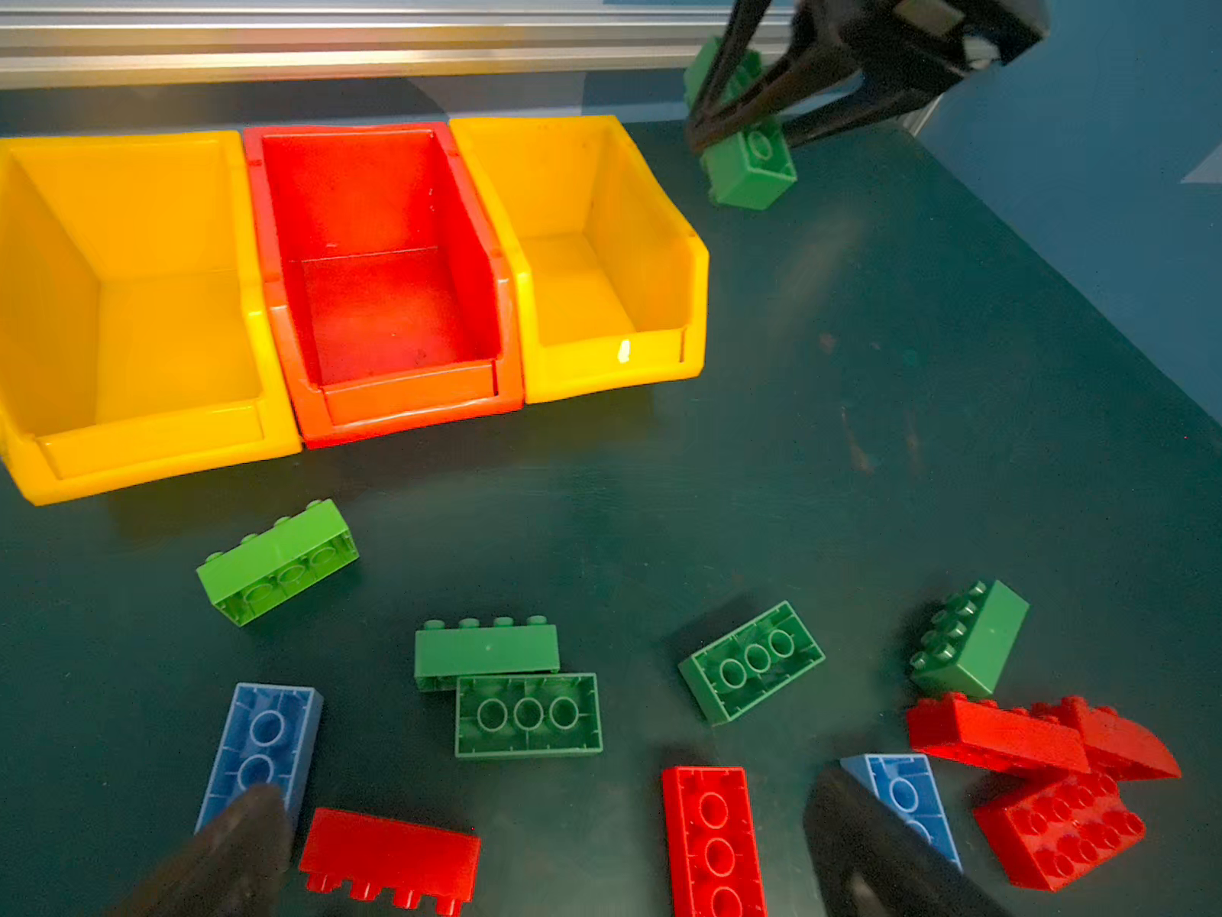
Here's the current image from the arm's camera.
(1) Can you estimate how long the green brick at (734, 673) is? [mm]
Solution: 67 mm
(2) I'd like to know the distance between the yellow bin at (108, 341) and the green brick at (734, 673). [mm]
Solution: 391 mm
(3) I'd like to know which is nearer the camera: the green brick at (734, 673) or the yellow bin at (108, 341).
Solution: The green brick
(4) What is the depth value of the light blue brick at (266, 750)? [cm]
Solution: 20.8 cm
